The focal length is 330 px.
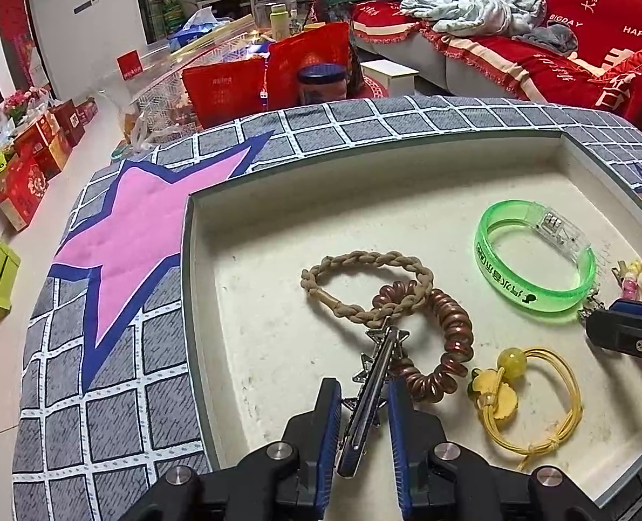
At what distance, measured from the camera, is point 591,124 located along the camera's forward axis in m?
0.304

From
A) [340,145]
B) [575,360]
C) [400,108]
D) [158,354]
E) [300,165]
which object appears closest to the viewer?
[575,360]

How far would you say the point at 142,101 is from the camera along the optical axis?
544 millimetres

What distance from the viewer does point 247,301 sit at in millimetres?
166

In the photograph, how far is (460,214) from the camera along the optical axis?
0.192 m

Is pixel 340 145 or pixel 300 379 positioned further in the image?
pixel 340 145

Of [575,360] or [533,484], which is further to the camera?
[575,360]

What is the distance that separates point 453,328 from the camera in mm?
124

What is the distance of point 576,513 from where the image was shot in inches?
1.52

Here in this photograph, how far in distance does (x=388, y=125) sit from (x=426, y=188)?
0.110 metres

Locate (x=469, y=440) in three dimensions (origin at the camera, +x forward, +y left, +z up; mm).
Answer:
(109, -58, -72)

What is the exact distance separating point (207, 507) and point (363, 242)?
0.493ft

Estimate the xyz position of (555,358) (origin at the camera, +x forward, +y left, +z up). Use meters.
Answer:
(0.115, -0.103, -0.041)

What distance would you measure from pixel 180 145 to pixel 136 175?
2.00 inches

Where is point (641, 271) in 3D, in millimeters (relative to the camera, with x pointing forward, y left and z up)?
(134, -195, 1)

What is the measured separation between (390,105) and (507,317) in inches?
9.53

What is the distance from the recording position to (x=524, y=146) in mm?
211

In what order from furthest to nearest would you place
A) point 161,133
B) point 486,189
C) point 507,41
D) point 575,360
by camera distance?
point 507,41 > point 161,133 > point 486,189 > point 575,360

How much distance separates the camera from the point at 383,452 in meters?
0.112

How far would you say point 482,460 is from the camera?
0.210 ft

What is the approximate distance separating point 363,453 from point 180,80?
0.677 metres

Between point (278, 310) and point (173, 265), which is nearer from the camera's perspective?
point (278, 310)

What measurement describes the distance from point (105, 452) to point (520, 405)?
19.9cm
